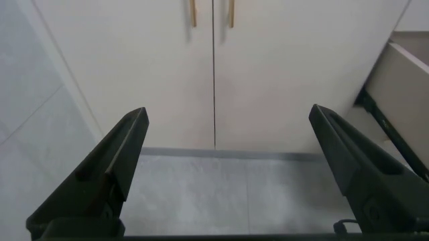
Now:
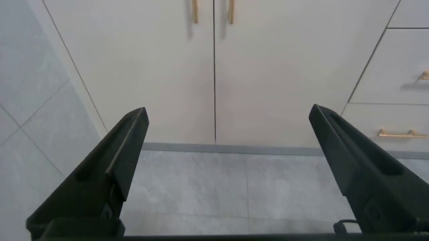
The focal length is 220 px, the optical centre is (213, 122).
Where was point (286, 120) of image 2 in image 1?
[287, 124]
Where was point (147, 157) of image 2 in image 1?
[145, 162]
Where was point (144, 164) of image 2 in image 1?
[142, 169]
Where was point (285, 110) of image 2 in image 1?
[286, 114]
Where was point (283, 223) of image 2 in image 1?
[285, 231]
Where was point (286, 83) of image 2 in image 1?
[288, 87]
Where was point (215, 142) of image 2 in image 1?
[214, 147]
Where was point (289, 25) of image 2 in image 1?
[291, 28]
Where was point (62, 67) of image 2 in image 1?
[55, 72]
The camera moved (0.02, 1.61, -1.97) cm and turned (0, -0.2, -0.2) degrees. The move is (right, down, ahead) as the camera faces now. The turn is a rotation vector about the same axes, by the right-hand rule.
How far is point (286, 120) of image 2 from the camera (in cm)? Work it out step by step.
Match in image 1: (287, 124)
Lens distortion: small
Without the rotation = (287, 124) rotated by (0, 0.2, 0.2) degrees = (288, 124)
Shift in y = 124 - 120 = 4 px, too small to triangulate
Depth ~ 73.4 cm
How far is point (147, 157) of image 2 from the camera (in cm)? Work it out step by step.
Match in image 1: (145, 162)
Lens distortion: small
Without the rotation = (145, 162) rotated by (0, 0.2, 0.2) degrees = (146, 162)
Shift in y = 162 - 157 = 5 px, too small to triangulate
Depth ~ 95.5 cm
